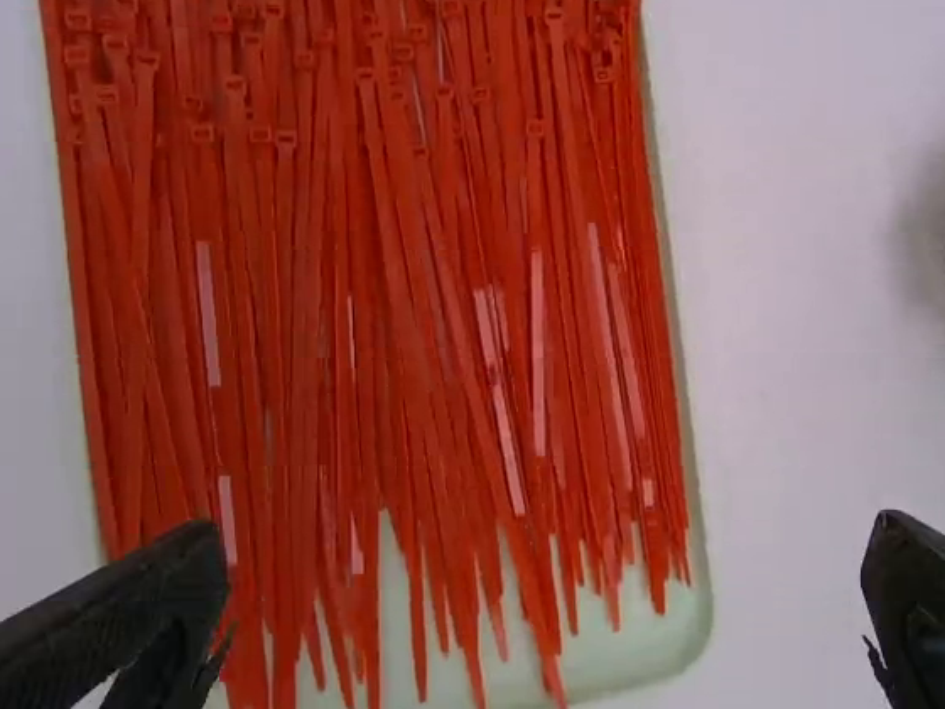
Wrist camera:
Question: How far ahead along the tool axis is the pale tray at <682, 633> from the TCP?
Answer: The approach-axis offset between the TCP and the pale tray at <682, 633> is 15.3cm.

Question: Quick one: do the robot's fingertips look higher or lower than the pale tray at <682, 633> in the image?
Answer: In the image, the robot's fingertips appear higher than the pale tray at <682, 633>.

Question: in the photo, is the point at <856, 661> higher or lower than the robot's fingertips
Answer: The point at <856, 661> is lower in the photo.

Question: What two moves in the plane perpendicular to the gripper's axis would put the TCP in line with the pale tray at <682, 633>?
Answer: Lining up the fingers on the pale tray at <682, 633> means moving them 6.9cm right and 21.7cm down.

